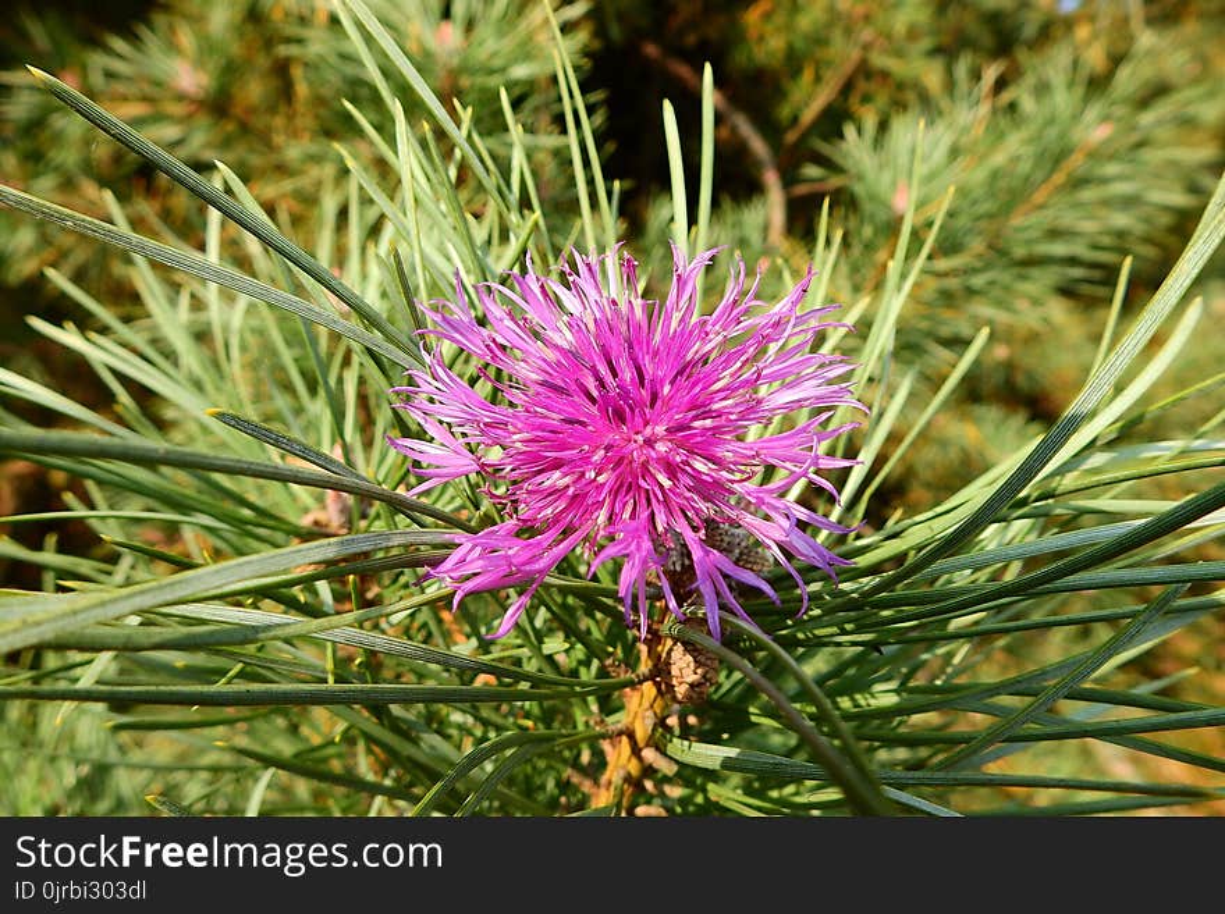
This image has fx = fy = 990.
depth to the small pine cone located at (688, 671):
11.8cm
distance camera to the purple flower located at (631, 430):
11.0cm
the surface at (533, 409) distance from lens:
11.1cm
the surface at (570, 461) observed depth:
11.1cm
